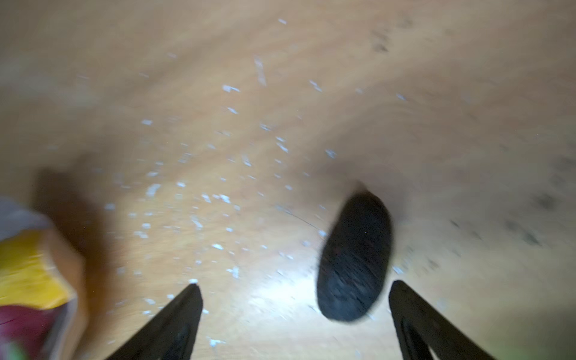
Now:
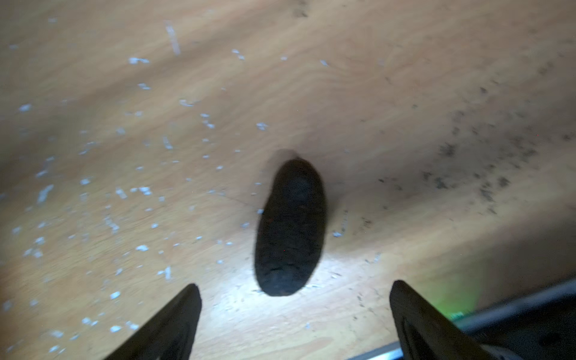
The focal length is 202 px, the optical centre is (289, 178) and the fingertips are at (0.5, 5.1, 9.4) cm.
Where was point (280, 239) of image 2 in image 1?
[345, 270]
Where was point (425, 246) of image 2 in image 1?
[502, 304]
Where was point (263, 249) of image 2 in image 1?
[328, 276]
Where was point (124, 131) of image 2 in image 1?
[213, 146]
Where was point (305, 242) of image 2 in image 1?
[370, 279]
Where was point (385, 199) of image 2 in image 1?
[458, 244]
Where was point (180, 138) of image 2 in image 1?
[257, 157]
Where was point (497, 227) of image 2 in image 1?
out of view
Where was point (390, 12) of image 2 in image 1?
[482, 46]
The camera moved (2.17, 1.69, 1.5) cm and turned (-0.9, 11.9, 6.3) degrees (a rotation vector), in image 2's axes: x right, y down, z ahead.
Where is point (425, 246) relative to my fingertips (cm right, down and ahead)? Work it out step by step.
Match in image 1: (502, 304)
Lens distortion: small, but non-square pixels can throw off triangulation
Estimated depth ≈ 17.3 cm
Right of the camera ≈ 11.6 cm
Down from the camera ≈ 5.4 cm
From the fingertips = (right, down, depth) − fingertips = (11.6, 5.4, 17.3) − (0.5, 5.1, 9.4) = (11.1, 0.3, 7.9) cm
Would closing now pinch that exact spot? no
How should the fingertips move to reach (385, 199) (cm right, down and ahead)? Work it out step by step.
Match in image 1: (458, 244)
Lens distortion: small, but non-square pixels can throw off triangulation
Estimated depth ≈ 17.5 cm
Right of the camera = (x − centre x) × depth ÷ focal length = (385 − 289) × 17.5 ÷ 202 = 8.3 cm
Down from the camera = (y − centre y) × depth ÷ focal length = (199 − 178) × 17.5 ÷ 202 = 1.8 cm
From the fingertips = (right, down, depth) − fingertips = (8.3, 1.8, 17.5) − (0.5, 5.1, 9.4) = (7.8, -3.3, 8.1) cm
Would closing now pinch that exact spot? no
